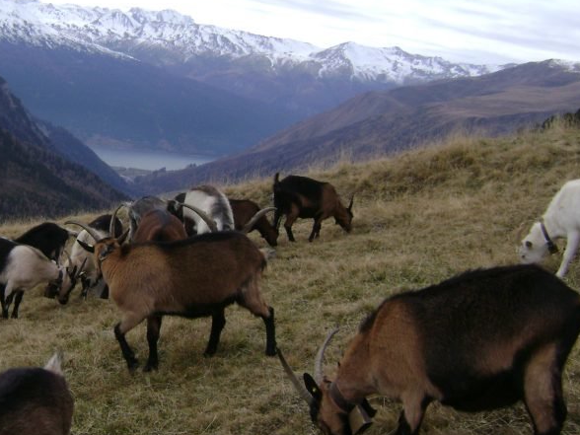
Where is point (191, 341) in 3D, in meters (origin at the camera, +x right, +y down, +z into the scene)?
(-1.09, 1.37, 7.34)

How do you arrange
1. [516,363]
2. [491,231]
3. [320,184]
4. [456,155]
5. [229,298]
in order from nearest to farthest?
[516,363]
[229,298]
[491,231]
[320,184]
[456,155]

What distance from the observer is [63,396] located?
4338mm

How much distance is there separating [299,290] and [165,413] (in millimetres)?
3487

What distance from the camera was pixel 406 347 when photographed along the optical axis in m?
4.17

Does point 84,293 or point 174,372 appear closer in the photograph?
point 174,372

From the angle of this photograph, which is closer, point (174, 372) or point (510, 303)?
point (510, 303)

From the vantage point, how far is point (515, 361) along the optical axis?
3.85 meters

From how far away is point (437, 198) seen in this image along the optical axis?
13.6m

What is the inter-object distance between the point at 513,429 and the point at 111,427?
3.08 metres

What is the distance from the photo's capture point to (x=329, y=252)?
36.6 ft

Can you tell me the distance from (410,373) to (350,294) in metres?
4.04

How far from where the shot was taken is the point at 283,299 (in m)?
8.51

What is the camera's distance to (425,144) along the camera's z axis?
17544 mm

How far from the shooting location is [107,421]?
5.54 meters

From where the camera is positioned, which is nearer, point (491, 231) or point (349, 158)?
point (491, 231)

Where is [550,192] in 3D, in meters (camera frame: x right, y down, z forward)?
(4.63, -0.45, 12.31)

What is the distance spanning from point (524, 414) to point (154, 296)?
339cm

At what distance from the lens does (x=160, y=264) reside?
652cm

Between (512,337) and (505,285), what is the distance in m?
0.33

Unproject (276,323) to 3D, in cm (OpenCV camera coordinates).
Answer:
(-16, 120, 762)

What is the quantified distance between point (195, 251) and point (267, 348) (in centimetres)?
120

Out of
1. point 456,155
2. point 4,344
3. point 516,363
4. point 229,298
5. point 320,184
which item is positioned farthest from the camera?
point 456,155
